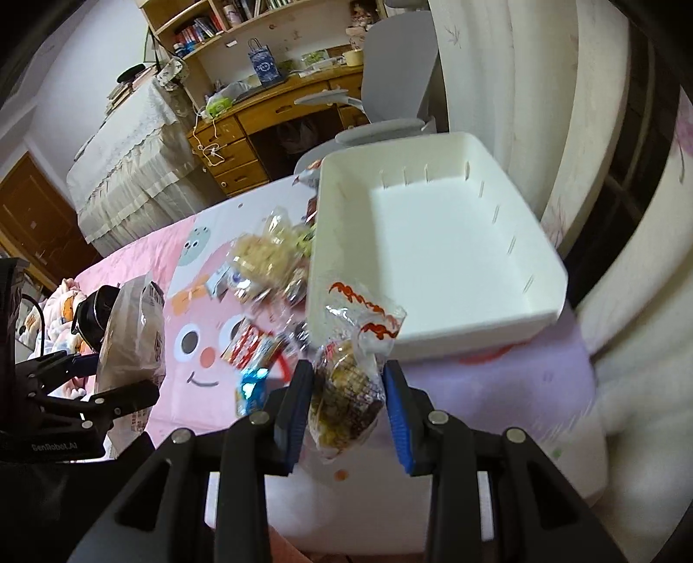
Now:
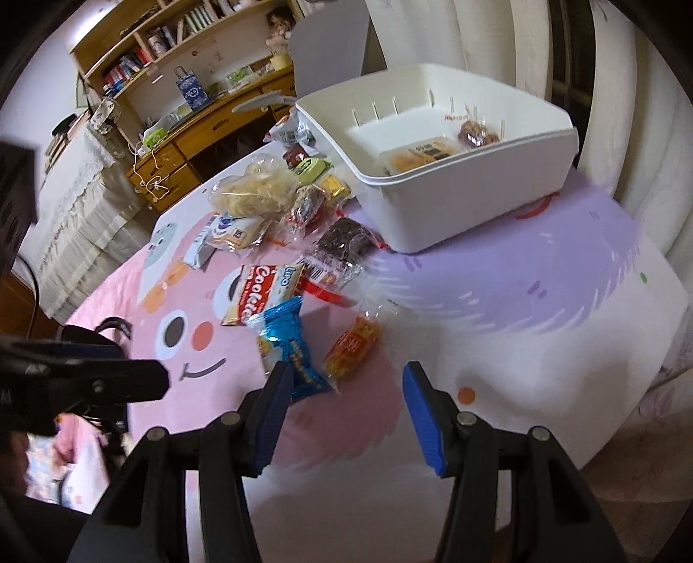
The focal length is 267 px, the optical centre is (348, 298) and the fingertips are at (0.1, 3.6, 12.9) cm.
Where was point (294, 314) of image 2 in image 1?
[260, 382]
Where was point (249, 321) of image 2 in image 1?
[236, 369]
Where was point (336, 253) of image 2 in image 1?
[302, 345]
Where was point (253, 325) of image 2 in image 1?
[236, 374]
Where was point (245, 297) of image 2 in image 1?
[238, 348]
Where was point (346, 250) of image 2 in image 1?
[305, 346]
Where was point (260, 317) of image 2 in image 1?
[240, 373]
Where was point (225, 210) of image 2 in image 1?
[237, 269]
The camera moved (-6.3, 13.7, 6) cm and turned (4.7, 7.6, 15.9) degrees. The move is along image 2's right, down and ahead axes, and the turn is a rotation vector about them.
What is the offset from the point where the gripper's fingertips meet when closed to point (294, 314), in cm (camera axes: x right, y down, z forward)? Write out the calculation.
In image 1: (260, 382)
Lens distortion: too large to triangulate
Estimated depth ≈ 20.4 cm
Right of the camera = (x - centre x) * depth / focal length = (294 - 348) * 20.4 / 267 = -4.1 cm
Down from the camera = (y - centre y) * depth / focal length = (314 - 298) * 20.4 / 267 = 1.2 cm
Offset = (right, down, depth) - fingertips = (-4.1, 1.2, 20.4) - (0.1, 3.6, 12.9) = (-4.2, -2.4, 7.5) cm
Between the fingers? no
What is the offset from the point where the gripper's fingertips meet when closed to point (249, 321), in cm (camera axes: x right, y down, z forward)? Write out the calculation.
In image 1: (236, 369)
Lens distortion: too large to triangulate
Estimated depth ≈ 22.5 cm
Right of the camera ≈ -8.8 cm
Down from the camera ≈ 2.0 cm
Offset = (right, down, depth) - fingertips = (-8.8, 2.0, 22.5) - (0.1, 3.6, 12.9) = (-8.9, -1.6, 9.6) cm
Between the fingers? no
